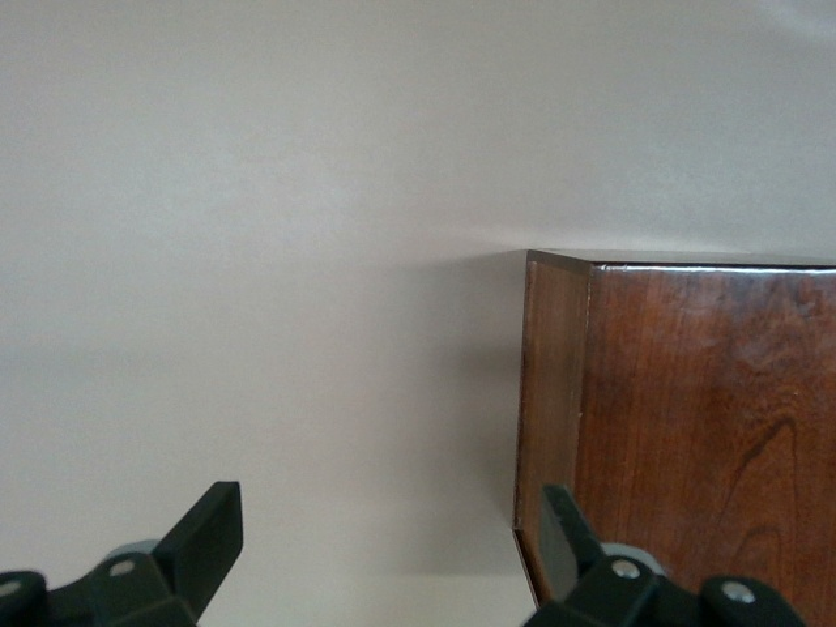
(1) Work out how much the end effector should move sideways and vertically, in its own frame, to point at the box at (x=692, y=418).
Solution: right: 21.4 cm / down: 3.1 cm
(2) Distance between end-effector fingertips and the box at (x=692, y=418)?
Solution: roughly 30.3 cm
